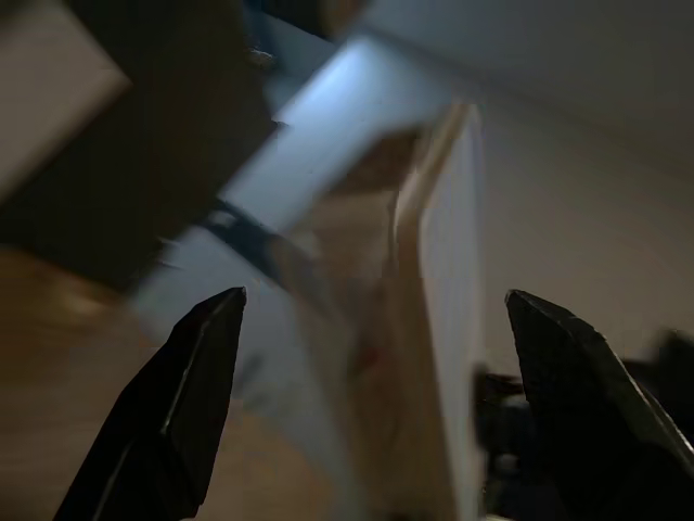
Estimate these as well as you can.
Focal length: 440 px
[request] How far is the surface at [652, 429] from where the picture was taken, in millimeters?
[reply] 65 millimeters
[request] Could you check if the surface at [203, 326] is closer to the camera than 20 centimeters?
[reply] Yes
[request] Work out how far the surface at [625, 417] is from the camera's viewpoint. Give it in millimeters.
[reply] 67 millimeters
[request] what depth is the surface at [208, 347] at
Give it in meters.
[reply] 0.083 meters
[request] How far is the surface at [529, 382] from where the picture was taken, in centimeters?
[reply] 9.6 centimeters
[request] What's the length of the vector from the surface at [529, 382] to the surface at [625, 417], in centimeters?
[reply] 3.0 centimeters
